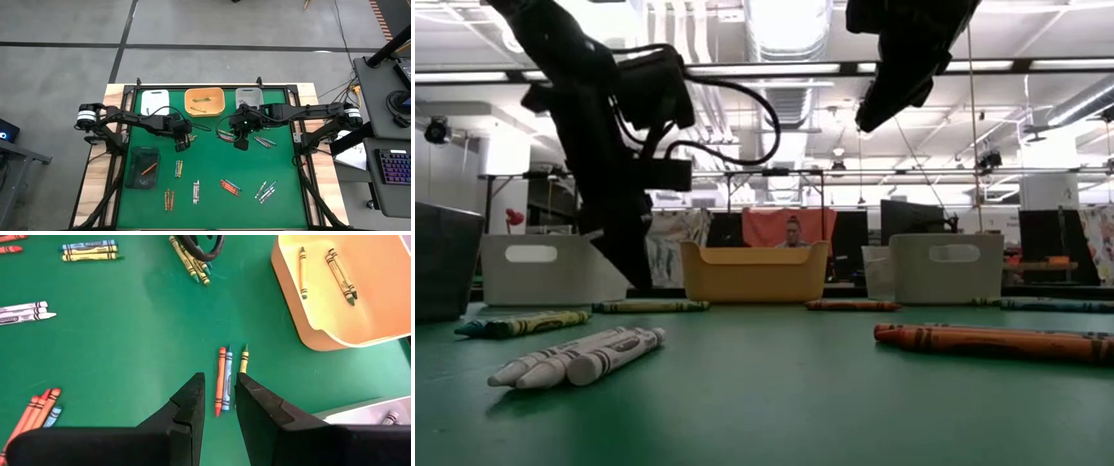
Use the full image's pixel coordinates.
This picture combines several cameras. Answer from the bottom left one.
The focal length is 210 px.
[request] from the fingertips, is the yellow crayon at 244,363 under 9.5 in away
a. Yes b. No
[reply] a.
